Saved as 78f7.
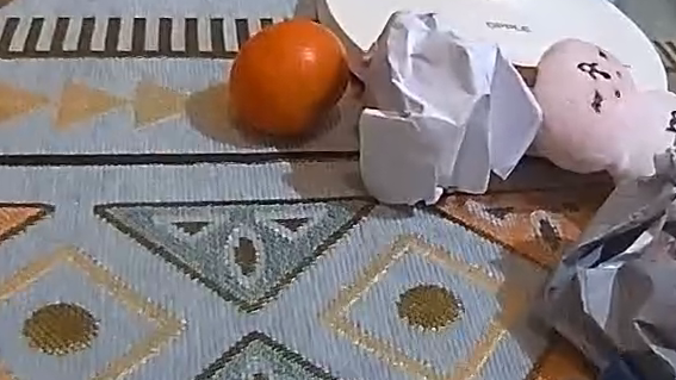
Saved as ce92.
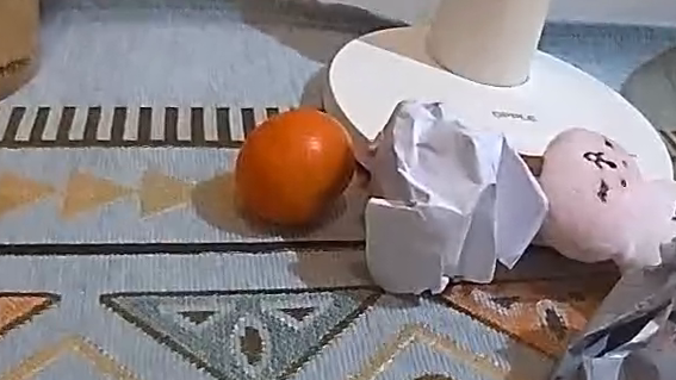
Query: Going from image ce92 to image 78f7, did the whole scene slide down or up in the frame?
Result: Up
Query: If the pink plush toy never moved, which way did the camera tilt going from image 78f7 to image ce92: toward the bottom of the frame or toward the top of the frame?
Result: Toward the top of the frame
